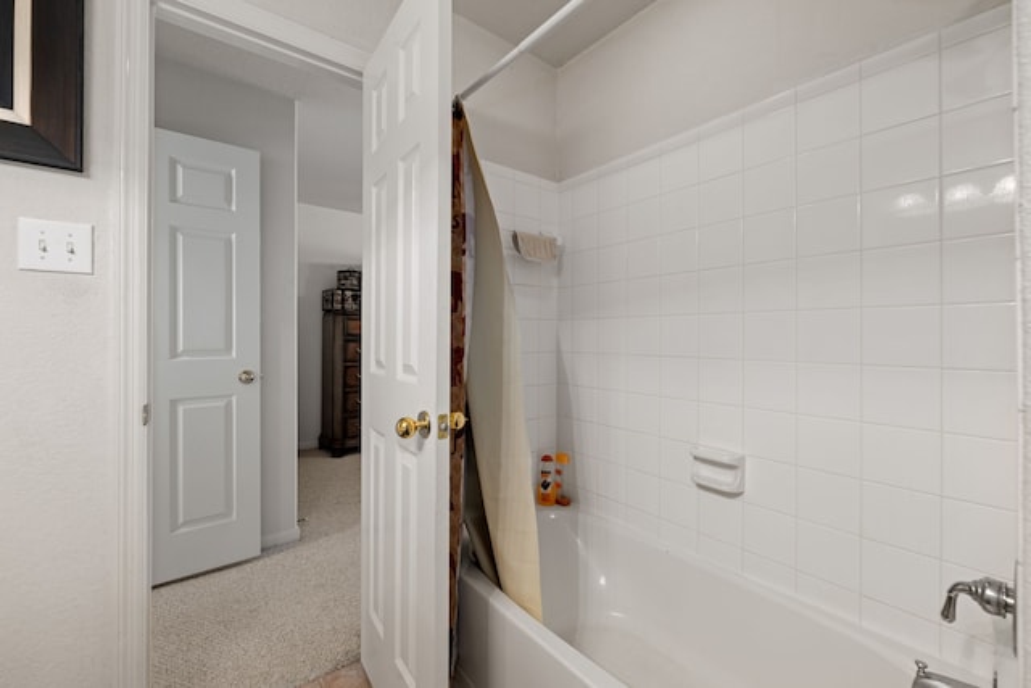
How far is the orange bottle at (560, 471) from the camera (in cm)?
208.4
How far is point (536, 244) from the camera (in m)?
1.954
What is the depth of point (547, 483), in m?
1.997
